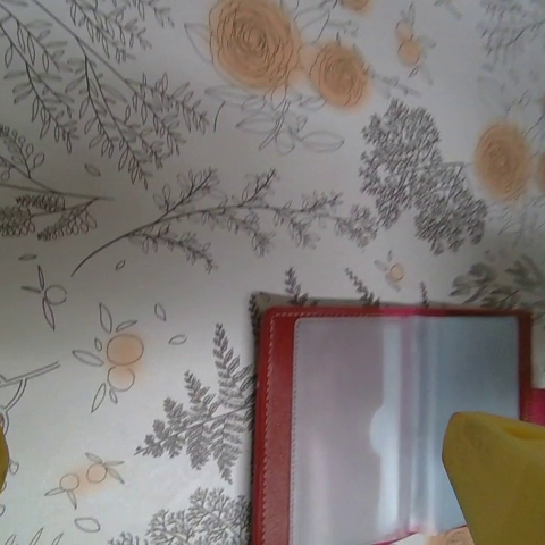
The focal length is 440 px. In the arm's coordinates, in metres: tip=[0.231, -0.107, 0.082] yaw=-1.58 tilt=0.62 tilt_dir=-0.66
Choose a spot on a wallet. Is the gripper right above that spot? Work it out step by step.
Wallet: pixel (362, 386)
Where the gripper would land: (146, 375)
Gap right in the picture ≈ 0.092 m
Gap up in the picture ≈ -0.012 m
Picture right, in the arm's axes = (cos(yaw), sin(yaw)) = (cos(-1.58), sin(-1.58)) = (-0.009, -1.000)
Picture up, in the arm's axes = (-sin(yaw), cos(yaw)) = (1.000, -0.009)
Move = gap right × picture right + gap up × picture up = 0.092 × (-0.009, -1.000) + (-0.012) × (1.000, -0.009) = (-0.013, -0.092) m
Goal = tip + move = (0.231, -0.107) + (-0.013, -0.092) = (0.218, -0.199) m
Length of the move = √((-0.013)² + (-0.092)²) = 0.093 m
Lined up (within 0.02 m)? 0.093 ≥ 0.02, so no
